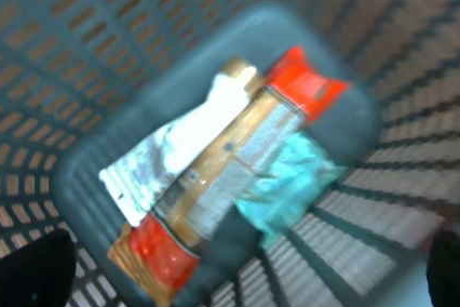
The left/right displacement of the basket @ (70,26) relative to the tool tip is 13cm left.
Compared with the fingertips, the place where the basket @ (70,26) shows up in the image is higher.
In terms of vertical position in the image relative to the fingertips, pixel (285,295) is further down.
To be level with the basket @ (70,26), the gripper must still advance 20cm.
